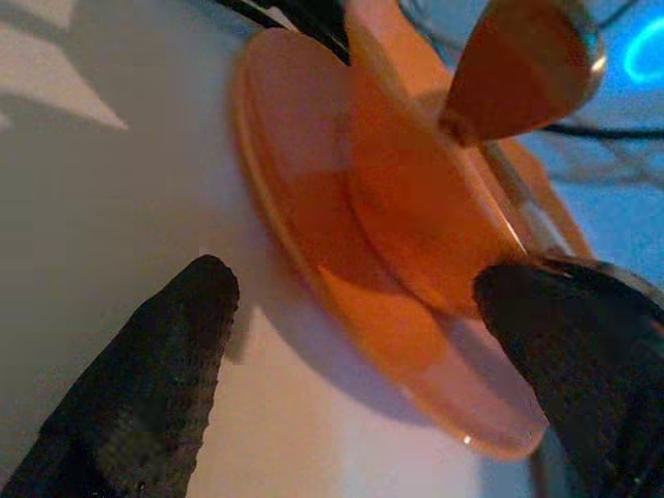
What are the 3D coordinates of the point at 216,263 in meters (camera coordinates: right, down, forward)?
(-0.026, 0.004, 0.091)

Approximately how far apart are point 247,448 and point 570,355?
7.1cm

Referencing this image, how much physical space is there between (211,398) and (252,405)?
2.6 centimetres

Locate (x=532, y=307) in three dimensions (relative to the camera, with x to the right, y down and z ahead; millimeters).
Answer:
(38, 12, 82)

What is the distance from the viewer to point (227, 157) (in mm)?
128

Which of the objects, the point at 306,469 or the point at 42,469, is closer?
the point at 42,469

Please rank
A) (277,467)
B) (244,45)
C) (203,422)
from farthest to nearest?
1. (244,45)
2. (277,467)
3. (203,422)

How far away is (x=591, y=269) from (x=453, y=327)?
0.075 m

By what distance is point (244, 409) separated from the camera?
0.329 ft

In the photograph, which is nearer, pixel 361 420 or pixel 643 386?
pixel 643 386

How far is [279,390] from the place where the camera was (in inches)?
4.32

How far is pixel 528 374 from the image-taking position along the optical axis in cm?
8.1

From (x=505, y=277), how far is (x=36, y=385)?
94mm

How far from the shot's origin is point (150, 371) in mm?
63

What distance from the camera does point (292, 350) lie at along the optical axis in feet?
0.386

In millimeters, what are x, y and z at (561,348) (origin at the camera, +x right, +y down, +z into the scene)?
(39, 18, 72)

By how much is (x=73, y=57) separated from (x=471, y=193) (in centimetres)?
11.2

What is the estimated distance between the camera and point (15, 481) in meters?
0.051

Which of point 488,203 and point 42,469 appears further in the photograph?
point 488,203

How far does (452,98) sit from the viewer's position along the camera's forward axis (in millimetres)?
98

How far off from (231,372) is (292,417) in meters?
0.021

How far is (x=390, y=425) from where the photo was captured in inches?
4.90

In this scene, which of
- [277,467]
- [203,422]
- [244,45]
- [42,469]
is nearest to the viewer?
[42,469]
